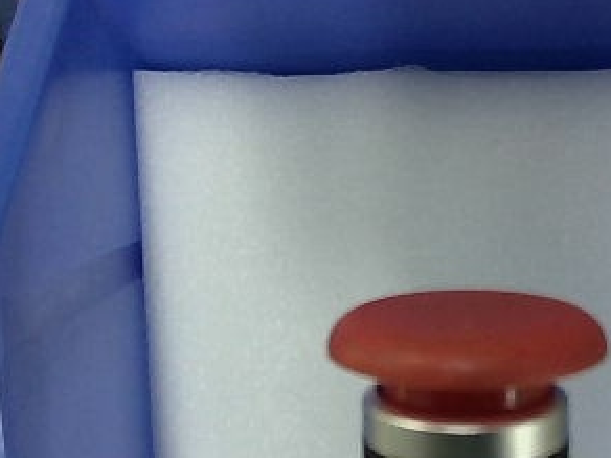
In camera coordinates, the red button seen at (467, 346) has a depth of 13.7 cm.
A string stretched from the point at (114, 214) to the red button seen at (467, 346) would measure 16.8 cm.
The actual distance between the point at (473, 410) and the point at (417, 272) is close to 16.9 cm.
